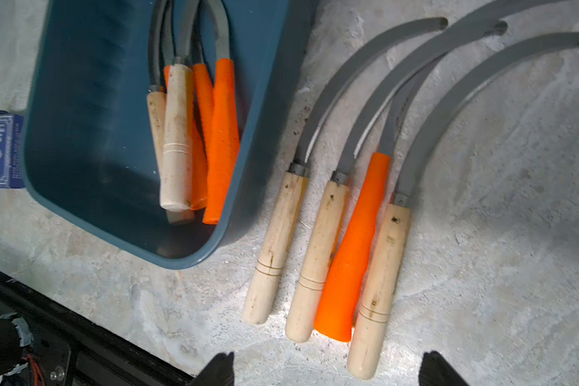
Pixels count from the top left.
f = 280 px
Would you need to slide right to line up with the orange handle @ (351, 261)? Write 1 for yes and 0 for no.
1
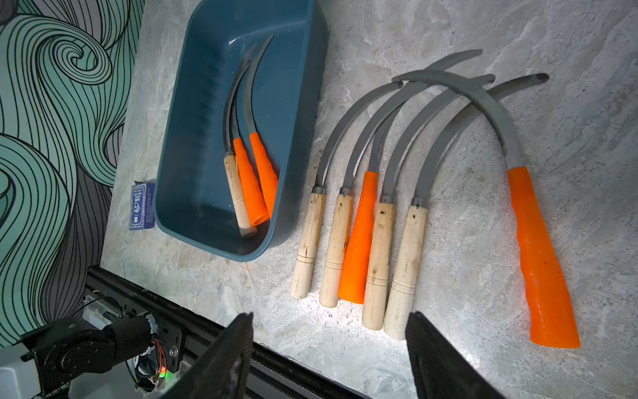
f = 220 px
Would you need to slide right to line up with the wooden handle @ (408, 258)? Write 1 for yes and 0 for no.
1
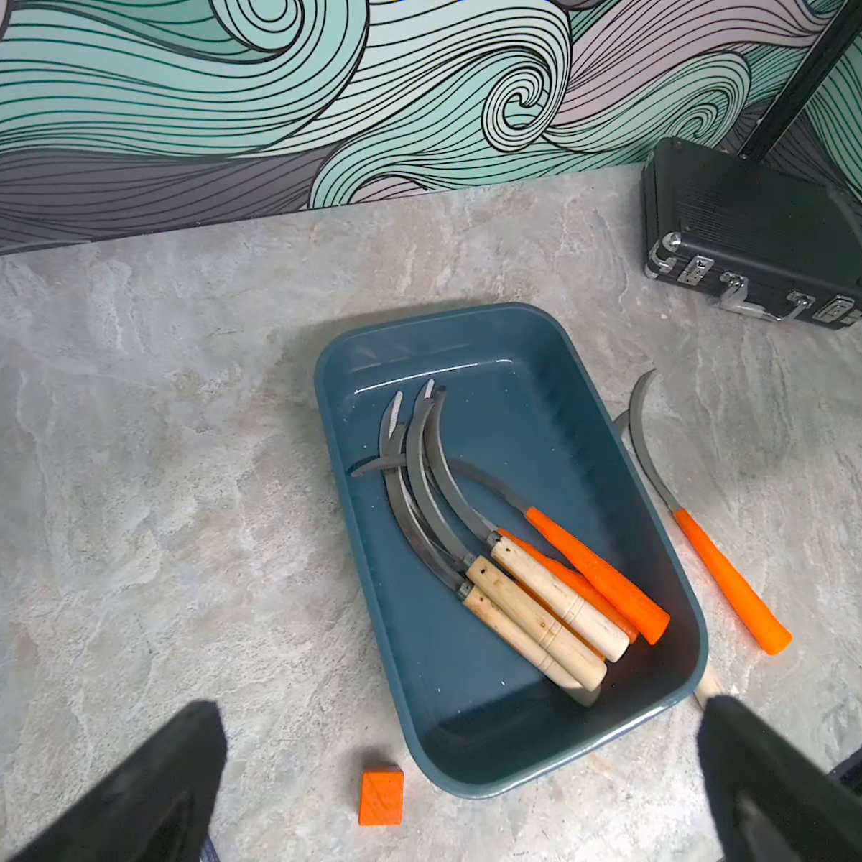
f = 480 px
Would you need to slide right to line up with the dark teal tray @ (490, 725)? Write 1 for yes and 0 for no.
1
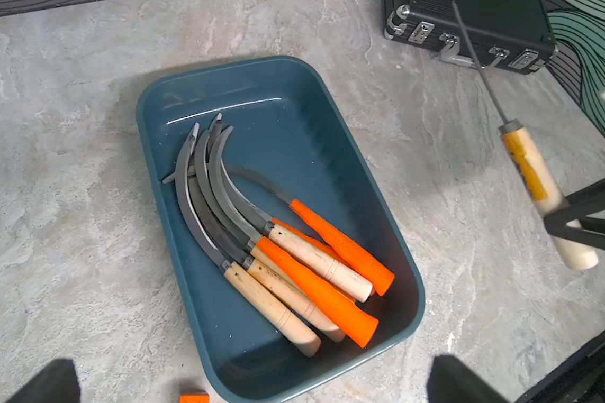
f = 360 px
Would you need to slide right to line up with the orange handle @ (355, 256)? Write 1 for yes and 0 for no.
1
